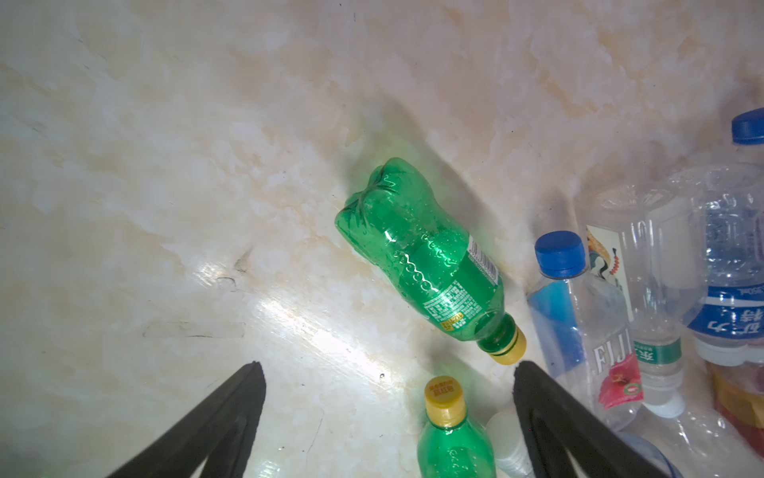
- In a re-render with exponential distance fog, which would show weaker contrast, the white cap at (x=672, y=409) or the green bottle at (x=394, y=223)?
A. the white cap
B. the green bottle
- A
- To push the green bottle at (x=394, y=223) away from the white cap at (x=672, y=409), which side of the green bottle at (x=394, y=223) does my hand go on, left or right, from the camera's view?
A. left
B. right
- B
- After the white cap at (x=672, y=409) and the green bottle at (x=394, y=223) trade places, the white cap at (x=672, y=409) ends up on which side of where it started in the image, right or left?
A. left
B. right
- A
